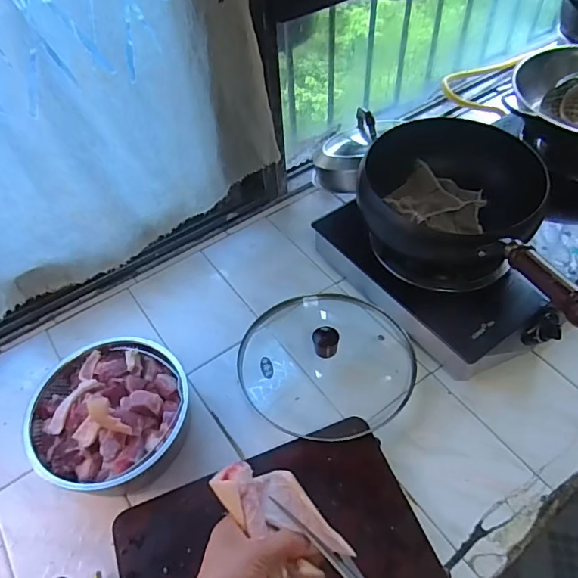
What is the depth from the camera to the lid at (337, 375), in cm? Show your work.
Edges: (236, 364), (416, 364)
Real size parallel to the image plane ≈ 26.7 cm
Apparent size = 416 - 236 = 180 px
Focal length ≈ 480 px
Depth = focal length × real size / apparent size = 480 × 26.7 / 180 = 71.2 cm
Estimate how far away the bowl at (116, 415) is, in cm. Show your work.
Edges: (25, 415), (188, 415)
Real size parallel to the image plane ≈ 22.5 cm
Apparent size = 188 - 25 = 163 px
Depth = focal length × real size / apparent size = 480 × 22.5 / 163 = 66.3 cm
